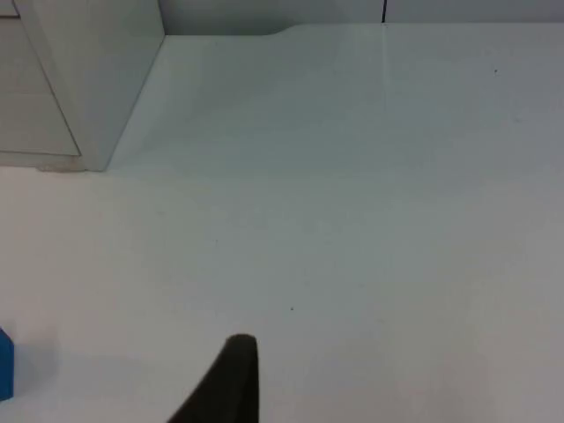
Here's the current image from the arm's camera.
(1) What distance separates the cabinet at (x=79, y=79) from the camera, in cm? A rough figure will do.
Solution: 50 cm
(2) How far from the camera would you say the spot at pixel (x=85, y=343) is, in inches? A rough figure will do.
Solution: 17 in
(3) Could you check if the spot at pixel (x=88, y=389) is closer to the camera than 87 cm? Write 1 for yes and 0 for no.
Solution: 1
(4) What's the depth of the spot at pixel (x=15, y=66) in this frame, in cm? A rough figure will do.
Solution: 46 cm
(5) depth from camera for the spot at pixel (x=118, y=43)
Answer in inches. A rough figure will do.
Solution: 23 in
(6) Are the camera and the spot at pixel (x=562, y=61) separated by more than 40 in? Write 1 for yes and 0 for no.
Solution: 0
